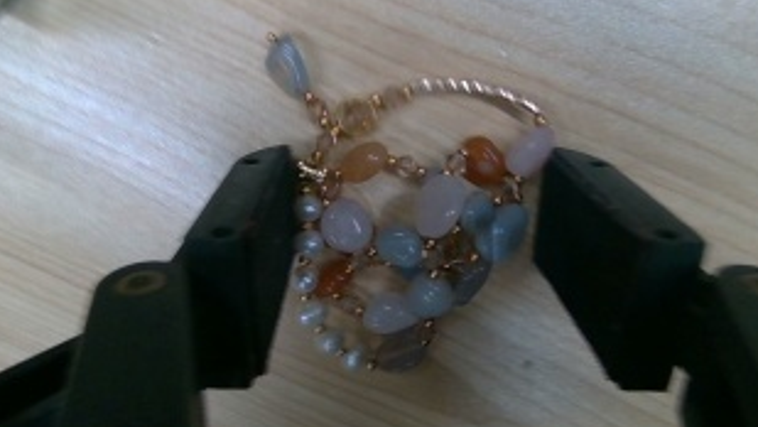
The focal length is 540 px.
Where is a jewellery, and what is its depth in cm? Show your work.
Location: (386, 276)
Edge pixels: (347, 366), (413, 81)
Apparent size = sqrt((413 - 347)**2 + (366 - 81)**2) = 293 px
True size ~ 6.0 cm
Depth = focal length * true size / apparent size = 540 * 6.0 / 293 = 11.1 cm
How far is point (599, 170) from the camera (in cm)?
8.4
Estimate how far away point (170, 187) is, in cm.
10.7
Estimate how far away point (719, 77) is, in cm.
10.2
